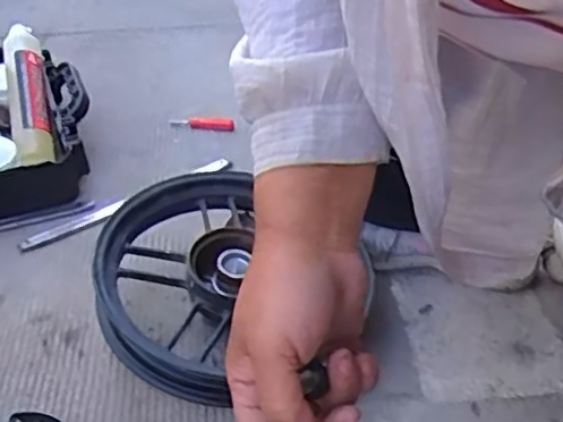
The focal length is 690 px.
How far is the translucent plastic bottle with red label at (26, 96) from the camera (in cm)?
92.3
